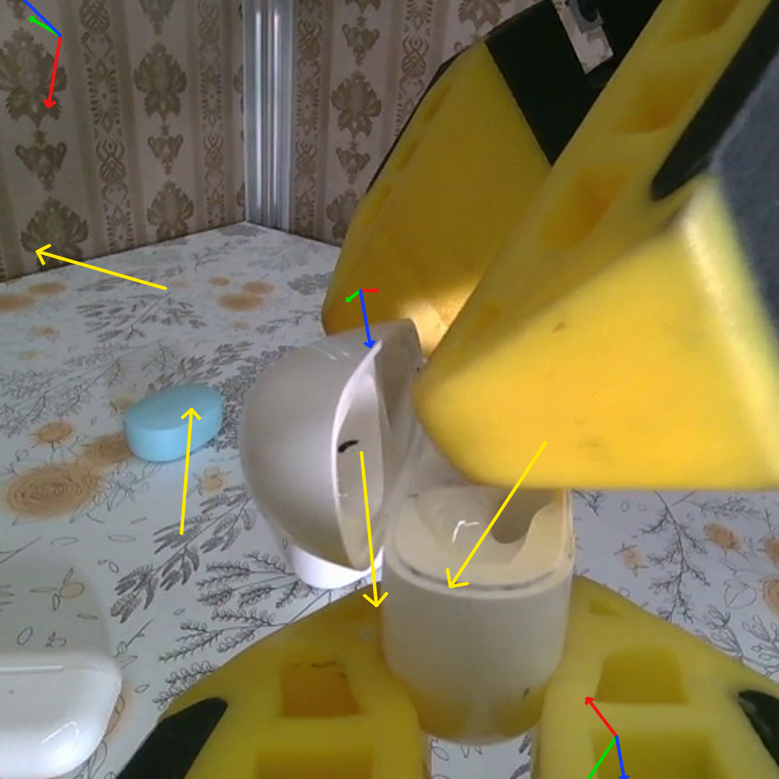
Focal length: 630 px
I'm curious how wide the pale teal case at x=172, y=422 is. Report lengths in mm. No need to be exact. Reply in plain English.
For the pale teal case at x=172, y=422, the width is 55 mm.

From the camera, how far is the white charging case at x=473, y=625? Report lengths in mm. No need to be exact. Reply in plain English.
The white charging case at x=473, y=625 appears at a camera distance of 58 mm.

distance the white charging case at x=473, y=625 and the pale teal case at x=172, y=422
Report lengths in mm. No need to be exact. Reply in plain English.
Going straight from the white charging case at x=473, y=625 to the pale teal case at x=172, y=422 covers 342 mm.

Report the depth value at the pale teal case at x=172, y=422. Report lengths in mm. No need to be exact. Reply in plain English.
The z-distance from the camera to the pale teal case at x=172, y=422 is 356 mm.

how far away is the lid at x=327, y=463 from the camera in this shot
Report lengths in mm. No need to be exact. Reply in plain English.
Along the camera's viewing axis, the lid at x=327, y=463 is 58 mm out.

